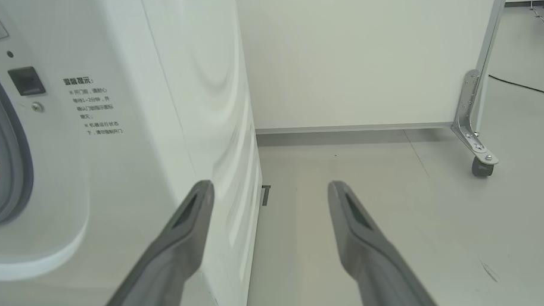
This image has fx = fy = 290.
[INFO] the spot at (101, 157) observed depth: 237 mm
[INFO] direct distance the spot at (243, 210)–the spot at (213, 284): 214 mm
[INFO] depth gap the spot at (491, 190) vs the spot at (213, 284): 422 mm
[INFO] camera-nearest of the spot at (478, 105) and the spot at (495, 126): The spot at (478, 105)
